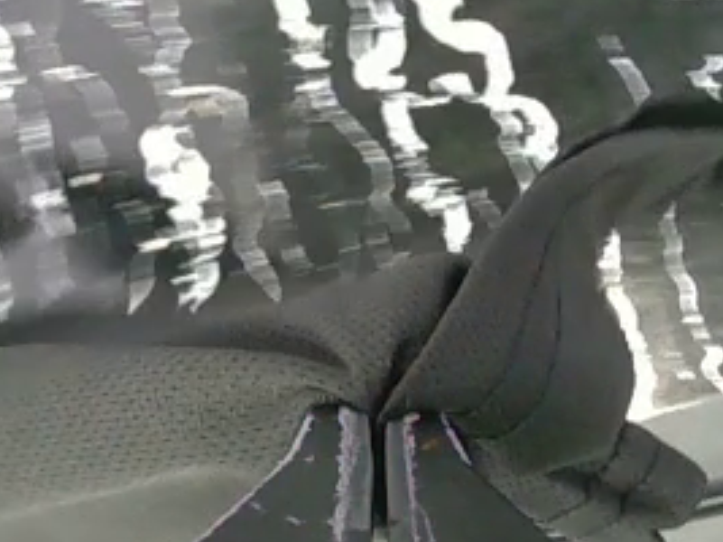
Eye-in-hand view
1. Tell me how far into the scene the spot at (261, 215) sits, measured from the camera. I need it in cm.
approximately 51.0 centimetres
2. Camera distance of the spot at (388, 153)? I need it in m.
approximately 0.471 metres
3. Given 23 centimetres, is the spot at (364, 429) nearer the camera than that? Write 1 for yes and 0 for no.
1
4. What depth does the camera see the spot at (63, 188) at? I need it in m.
approximately 0.574 metres
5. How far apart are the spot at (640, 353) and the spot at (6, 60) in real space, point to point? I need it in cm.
approximately 37.7 centimetres
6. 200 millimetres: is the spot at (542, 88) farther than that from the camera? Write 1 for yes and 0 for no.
1
